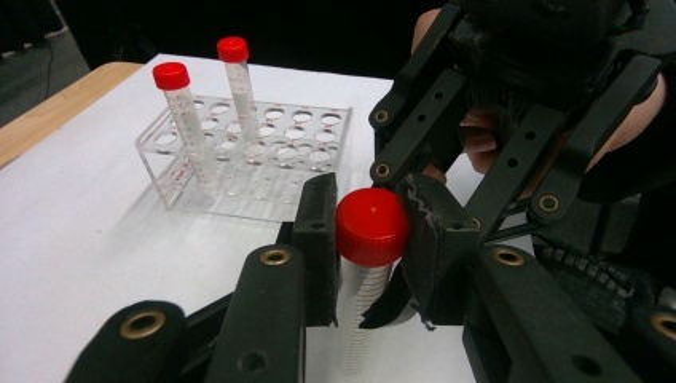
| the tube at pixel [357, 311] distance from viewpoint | 115 mm |
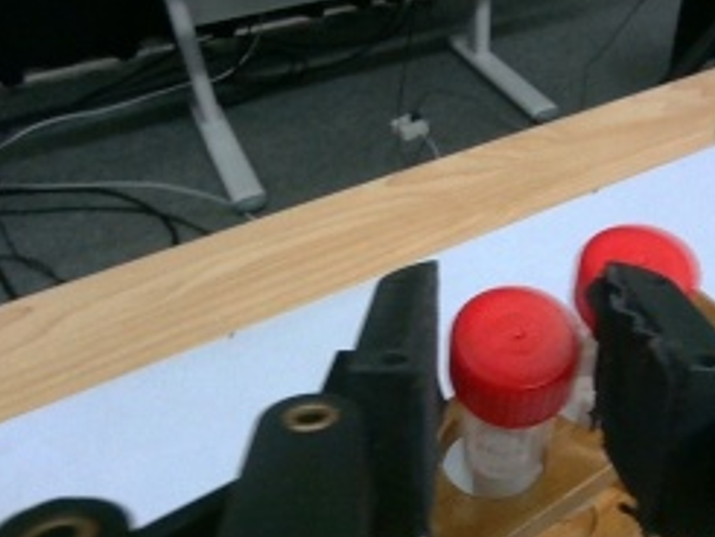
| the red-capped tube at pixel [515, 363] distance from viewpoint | 80 mm |
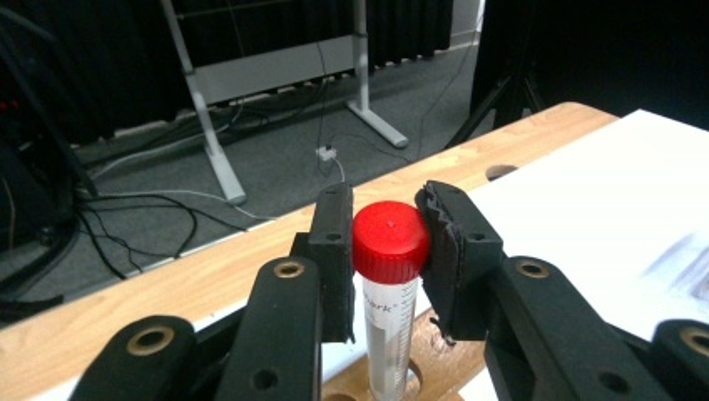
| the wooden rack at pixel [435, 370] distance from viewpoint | 157 mm |
